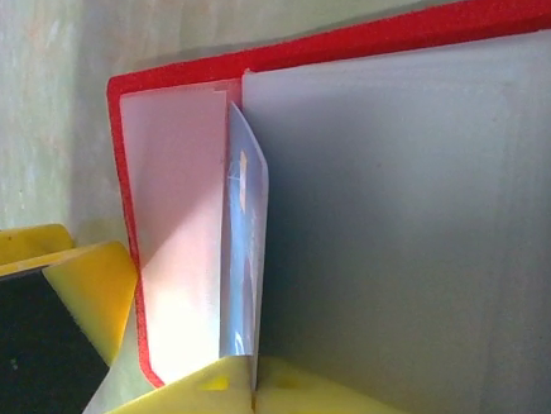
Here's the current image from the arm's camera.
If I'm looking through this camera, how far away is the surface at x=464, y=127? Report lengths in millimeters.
74 millimeters.
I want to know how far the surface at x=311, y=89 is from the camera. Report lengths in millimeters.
96 millimeters.
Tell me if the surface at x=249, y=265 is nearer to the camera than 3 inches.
No.
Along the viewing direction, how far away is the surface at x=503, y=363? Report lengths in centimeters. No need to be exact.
7 centimeters.
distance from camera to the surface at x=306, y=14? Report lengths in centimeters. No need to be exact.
10 centimeters.
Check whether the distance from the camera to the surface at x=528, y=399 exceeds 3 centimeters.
Yes.
